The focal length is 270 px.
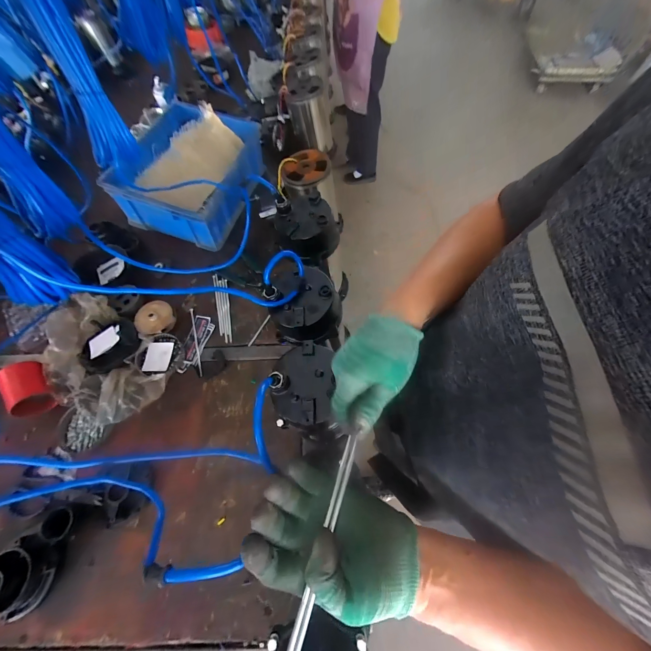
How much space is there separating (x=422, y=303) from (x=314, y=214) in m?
0.293

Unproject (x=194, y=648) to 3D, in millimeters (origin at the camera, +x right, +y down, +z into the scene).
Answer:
(-212, 521, 442)

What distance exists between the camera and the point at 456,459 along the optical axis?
9.53 inches

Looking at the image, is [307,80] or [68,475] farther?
[307,80]

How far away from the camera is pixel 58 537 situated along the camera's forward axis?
486 millimetres

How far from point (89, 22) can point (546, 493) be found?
71.44 inches

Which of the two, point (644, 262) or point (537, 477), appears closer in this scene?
point (644, 262)

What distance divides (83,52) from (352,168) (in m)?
1.694

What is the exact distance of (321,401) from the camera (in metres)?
0.368

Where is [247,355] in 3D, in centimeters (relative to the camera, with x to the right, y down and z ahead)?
(-18.9, 7.3, 66.5)

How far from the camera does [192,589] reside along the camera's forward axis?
1.551 feet

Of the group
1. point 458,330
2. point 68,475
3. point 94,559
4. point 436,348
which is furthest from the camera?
point 68,475

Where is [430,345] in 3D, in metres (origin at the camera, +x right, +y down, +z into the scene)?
(0.132, 0.025, 0.344)

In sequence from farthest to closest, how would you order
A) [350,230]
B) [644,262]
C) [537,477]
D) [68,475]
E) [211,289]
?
1. [350,230]
2. [68,475]
3. [211,289]
4. [537,477]
5. [644,262]

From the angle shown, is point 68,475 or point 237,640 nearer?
point 237,640

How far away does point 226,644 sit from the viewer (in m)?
0.445

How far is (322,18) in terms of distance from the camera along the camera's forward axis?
95.8cm

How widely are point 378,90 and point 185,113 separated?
46.49 inches

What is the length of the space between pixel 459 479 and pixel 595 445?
0.117 m

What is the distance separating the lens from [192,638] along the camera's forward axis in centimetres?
44.7

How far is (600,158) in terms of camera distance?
0.615 feet

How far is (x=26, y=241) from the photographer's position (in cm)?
34.0

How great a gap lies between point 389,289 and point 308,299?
1411mm
